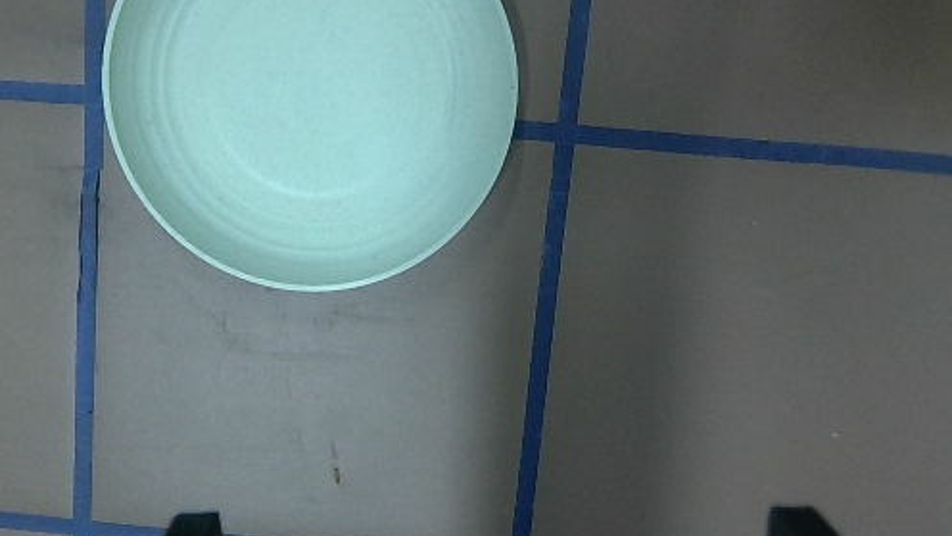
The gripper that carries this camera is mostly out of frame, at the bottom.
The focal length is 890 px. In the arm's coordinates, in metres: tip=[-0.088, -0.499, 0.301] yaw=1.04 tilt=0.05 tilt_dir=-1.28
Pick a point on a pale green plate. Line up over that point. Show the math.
Pale green plate: at (311, 77)
Where the gripper would land: (463, 239)
Gap right in the image: about -0.077 m
Gap up in the image: about 0.084 m
Image right, in the arm's axes = (cos(yaw), sin(yaw)) = (cos(1.04), sin(1.04)) = (0.506, 0.862)
Image up, in the arm's axes = (-sin(yaw), cos(yaw)) = (-0.862, 0.506)
Move = gap right * image right + gap up * image up = -0.077 * (0.506, 0.862) + 0.084 * (-0.862, 0.506) = (-0.111, -0.024) m
Target = tip + move = (-0.088, -0.499) + (-0.111, -0.024) = (-0.199, -0.523) m
Distance to move = sqrt((-0.111)^2 + (-0.024)^2) = 0.114 m
Lined up before moving (within 0.02 m)? 0.114 >= 0.02, so no
